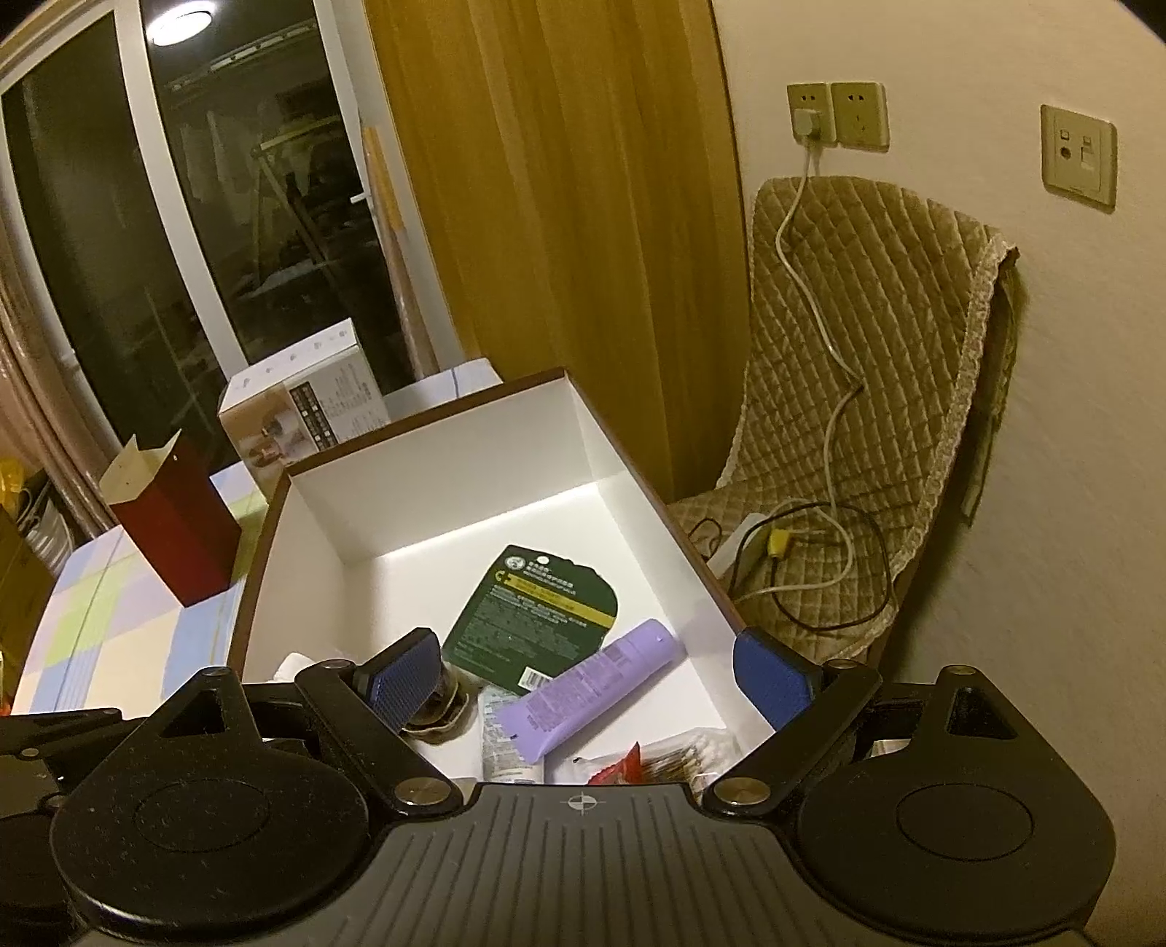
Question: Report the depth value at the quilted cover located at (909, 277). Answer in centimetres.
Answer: approx. 48.6 centimetres

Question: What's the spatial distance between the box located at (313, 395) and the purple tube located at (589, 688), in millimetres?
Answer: approx. 444 millimetres

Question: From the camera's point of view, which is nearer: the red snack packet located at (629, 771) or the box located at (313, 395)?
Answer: the red snack packet

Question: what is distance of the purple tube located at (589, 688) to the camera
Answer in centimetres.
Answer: approx. 29.5 centimetres

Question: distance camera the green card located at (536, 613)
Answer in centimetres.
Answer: approx. 35.2 centimetres

